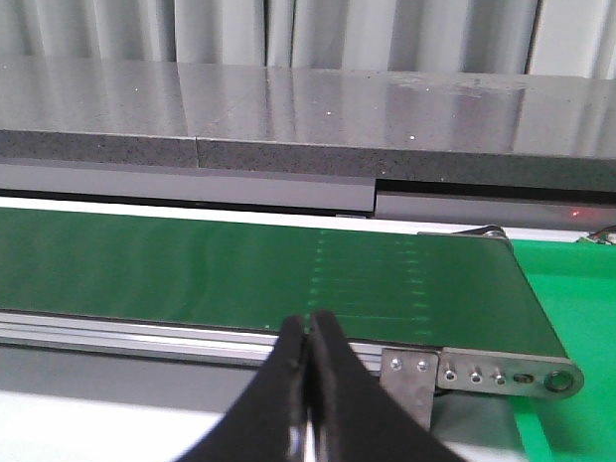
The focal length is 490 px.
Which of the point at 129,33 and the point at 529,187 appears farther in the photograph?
the point at 129,33

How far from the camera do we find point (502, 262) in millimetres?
390

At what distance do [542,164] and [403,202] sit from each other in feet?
0.529

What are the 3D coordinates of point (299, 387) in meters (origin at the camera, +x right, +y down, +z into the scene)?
(-0.001, 0.026, 0.083)

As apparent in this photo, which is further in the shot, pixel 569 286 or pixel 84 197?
pixel 84 197

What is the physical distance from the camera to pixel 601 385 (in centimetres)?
36.7

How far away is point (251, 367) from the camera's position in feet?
1.236

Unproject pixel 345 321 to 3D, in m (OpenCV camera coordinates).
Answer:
(0.024, 0.059, 0.320)

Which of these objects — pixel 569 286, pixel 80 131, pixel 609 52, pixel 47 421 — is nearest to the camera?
pixel 47 421

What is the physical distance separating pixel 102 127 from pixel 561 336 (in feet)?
1.851

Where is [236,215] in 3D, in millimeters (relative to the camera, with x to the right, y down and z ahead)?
(-91, -20, 623)

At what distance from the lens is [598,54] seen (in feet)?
3.441

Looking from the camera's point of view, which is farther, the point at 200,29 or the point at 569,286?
the point at 200,29

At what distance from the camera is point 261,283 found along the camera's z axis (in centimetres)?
35.8

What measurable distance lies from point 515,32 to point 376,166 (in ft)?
2.377

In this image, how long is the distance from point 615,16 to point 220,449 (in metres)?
1.242

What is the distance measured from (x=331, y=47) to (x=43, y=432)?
3.534ft

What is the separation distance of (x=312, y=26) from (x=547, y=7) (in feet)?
1.670

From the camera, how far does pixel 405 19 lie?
114.0cm

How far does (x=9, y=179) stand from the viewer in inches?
25.70

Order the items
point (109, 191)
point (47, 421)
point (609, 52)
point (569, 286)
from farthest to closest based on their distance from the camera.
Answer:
point (609, 52) > point (109, 191) > point (569, 286) > point (47, 421)

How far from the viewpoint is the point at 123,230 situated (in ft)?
1.400

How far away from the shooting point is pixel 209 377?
14.68 inches
